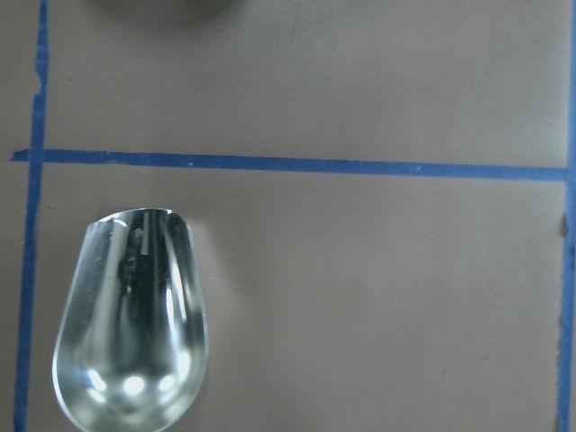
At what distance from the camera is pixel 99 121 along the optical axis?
1.018ft

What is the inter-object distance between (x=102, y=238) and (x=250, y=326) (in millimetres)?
125

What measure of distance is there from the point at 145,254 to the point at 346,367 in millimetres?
170

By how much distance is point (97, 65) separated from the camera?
31.1cm

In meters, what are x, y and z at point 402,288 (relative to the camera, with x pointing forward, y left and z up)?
(0.314, -0.086, -0.056)

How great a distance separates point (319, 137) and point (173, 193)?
0.12 metres

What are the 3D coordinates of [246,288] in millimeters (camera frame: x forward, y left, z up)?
(312, 32, -55)

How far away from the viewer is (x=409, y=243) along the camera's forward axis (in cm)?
31.5

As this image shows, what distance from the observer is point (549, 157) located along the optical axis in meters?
0.32

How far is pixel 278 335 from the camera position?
1.023 feet

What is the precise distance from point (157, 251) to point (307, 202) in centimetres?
11.5

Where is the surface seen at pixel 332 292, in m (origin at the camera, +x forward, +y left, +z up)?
(0.313, -0.033, -0.058)

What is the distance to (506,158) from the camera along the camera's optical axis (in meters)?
0.32

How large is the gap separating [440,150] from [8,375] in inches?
14.34

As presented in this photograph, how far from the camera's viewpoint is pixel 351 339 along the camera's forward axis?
1.027ft

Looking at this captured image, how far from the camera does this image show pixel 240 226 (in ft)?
1.02

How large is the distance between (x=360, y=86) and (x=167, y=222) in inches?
6.91

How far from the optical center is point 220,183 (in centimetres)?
31.2
